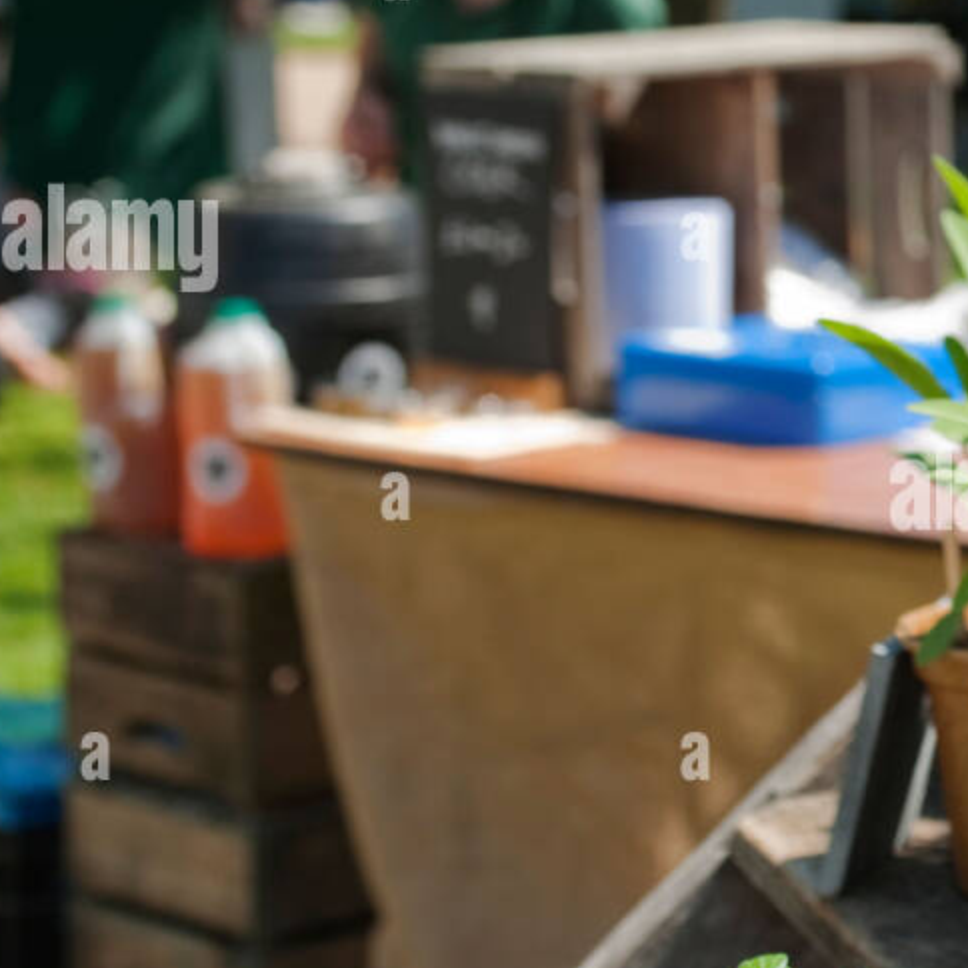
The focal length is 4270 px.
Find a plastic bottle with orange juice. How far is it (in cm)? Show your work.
Pixel: (217, 445)
Edges: (229, 559), (233, 299)
Size in the image = √((233 − 229)² + (559 − 299)²) = 260 px
Physical size ≈ 25.8 cm
Depth = focal length × physical size / size in the image = 4270 × 25.8 / 260 = 423.7 cm
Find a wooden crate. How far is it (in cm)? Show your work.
Pixel: (671, 141)
Edges: (433, 219), (947, 105)
Size in the image = √((947 − 433)² + (219 − 105)²) = 526 px
Physical size ≈ 49.6 cm
Depth = focal length × physical size / size in the image = 4270 × 49.6 / 526 = 402.6 cm
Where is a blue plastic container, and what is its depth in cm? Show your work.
Pixel: (765, 385)
Edges: (619, 379), (955, 385)
Size in the image = √((955 − 619)² + (385 − 379)²) = 336 px
Physical size ≈ 29.8 cm
Depth = focal length × physical size / size in the image = 4270 × 29.8 / 336 = 378.7 cm
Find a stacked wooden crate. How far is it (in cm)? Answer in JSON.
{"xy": [201, 795], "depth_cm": 429.9}
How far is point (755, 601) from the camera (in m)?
3.614
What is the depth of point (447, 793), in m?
3.899
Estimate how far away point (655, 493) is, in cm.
362.8
